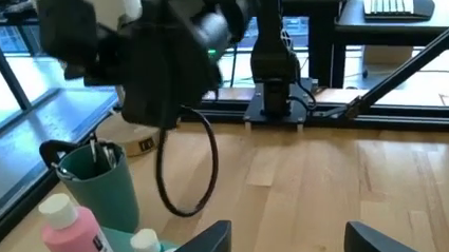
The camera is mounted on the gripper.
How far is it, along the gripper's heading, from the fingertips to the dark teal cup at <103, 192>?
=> 30.0 cm
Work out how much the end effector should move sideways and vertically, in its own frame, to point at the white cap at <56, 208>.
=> left: 19.3 cm, then down: 7.8 cm
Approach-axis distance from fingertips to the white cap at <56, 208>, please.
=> 18.4 cm
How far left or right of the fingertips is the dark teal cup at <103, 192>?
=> left: 20.4 cm
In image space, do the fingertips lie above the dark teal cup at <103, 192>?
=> no
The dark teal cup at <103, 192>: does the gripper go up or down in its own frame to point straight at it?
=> down
